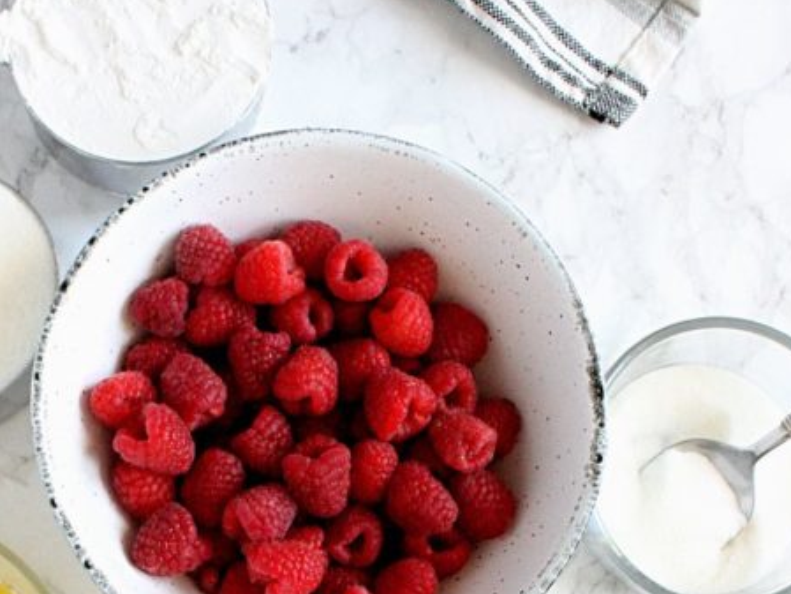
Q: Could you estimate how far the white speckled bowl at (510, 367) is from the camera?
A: 30.7 inches
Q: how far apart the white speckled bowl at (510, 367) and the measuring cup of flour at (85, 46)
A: 6.7 inches
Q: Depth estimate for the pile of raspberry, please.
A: 30.5 inches
